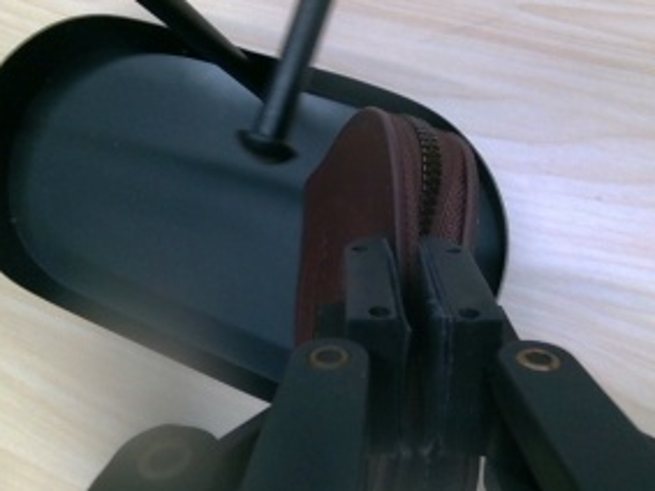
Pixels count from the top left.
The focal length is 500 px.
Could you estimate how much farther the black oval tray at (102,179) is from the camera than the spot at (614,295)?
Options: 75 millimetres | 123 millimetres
75 millimetres

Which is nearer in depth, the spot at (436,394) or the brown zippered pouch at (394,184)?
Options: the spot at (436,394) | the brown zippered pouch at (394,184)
the spot at (436,394)

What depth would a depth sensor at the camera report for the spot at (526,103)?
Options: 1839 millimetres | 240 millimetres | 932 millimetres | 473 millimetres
240 millimetres

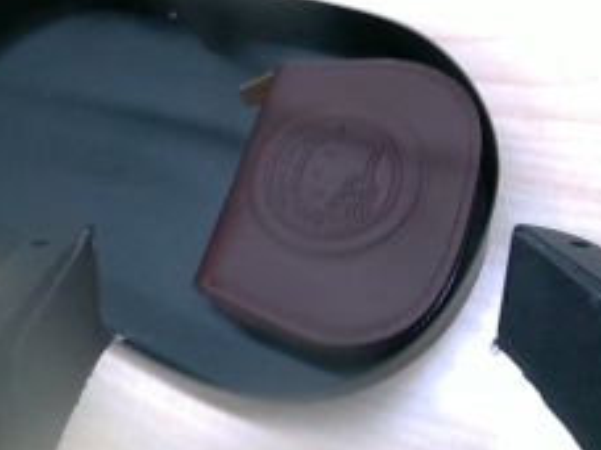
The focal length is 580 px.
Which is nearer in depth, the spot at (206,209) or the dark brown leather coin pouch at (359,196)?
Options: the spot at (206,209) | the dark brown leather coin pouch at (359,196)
the dark brown leather coin pouch at (359,196)

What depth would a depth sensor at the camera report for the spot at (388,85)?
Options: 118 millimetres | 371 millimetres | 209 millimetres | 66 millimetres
209 millimetres

